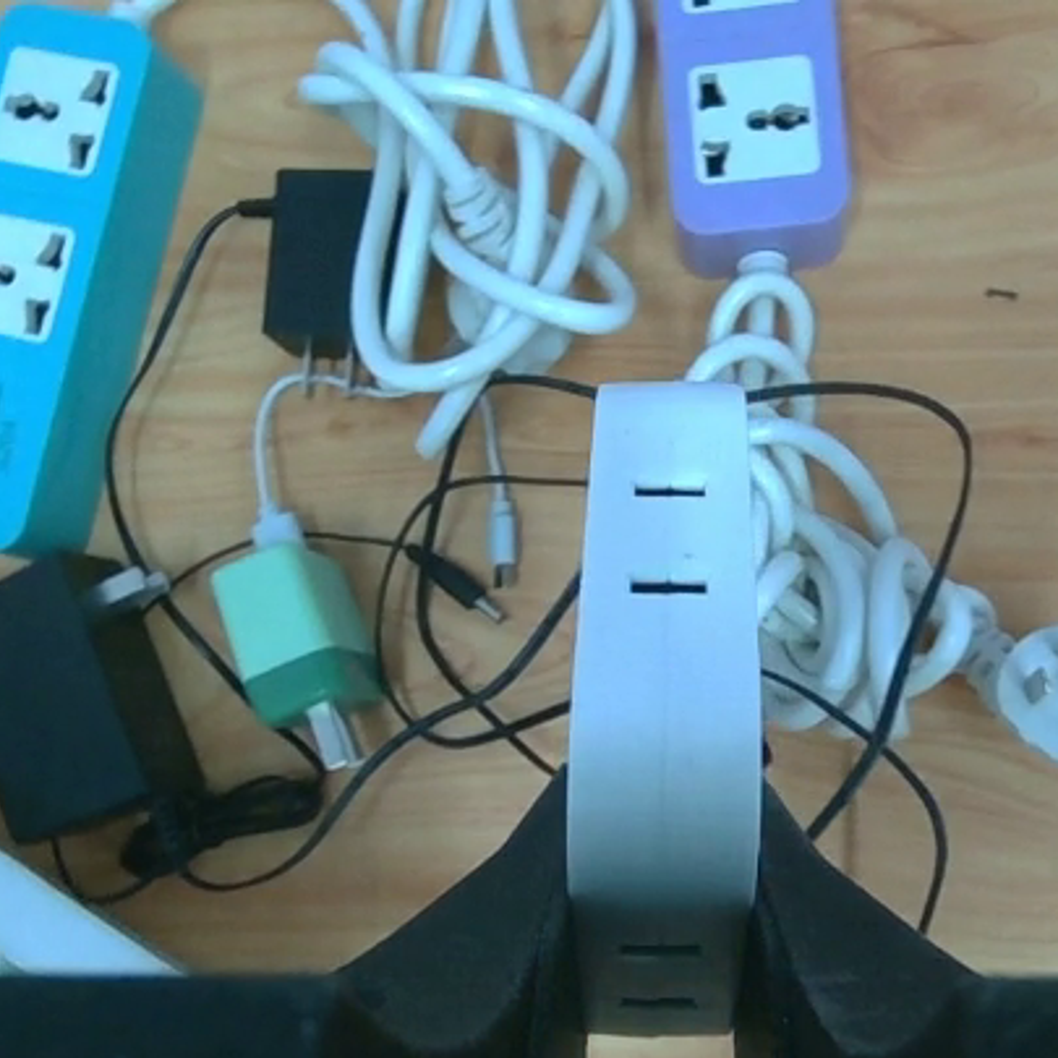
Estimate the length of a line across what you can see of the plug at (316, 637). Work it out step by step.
Actual span ≈ 3.6 cm
Edge pixels: (235, 665), (364, 622)
Span in the image = sqrt((364 - 235)^2 + (665 - 622)^2) = 136 px
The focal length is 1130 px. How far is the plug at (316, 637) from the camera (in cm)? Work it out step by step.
Distance = focal length * actual span / span in the image = 1130 * 3.6 / 136 = 29.9 cm
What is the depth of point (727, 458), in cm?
11.3
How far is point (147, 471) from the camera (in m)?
0.34
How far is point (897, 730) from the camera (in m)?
0.29
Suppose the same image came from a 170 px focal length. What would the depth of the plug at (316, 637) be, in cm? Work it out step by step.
Distance = focal length * actual span / span in the image = 170 * 3.6 / 136 = 4.5 cm
